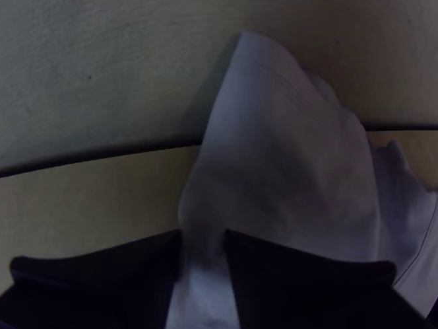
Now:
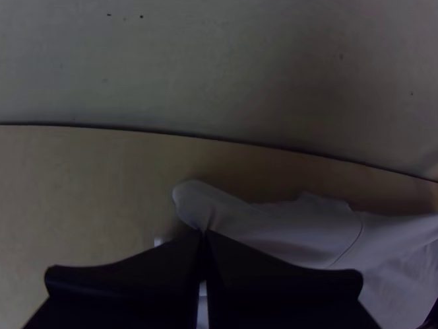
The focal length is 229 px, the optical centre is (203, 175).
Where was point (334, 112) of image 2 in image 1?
[354, 36]
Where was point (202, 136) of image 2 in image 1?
[116, 146]
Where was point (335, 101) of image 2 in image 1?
[349, 10]
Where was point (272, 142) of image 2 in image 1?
hidden
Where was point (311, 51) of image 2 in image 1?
out of view
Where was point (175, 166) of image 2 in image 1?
[63, 221]
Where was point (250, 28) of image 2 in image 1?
out of view
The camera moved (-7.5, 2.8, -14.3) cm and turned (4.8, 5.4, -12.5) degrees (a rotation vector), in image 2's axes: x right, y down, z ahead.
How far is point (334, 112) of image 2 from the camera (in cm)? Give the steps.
Same point in image 1: (354, 36)
Lens distortion: too large to triangulate
Depth ≈ 25.1 cm
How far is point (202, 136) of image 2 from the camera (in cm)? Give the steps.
Same point in image 1: (116, 146)
Lens distortion: too large to triangulate
Depth ≈ 30.1 cm
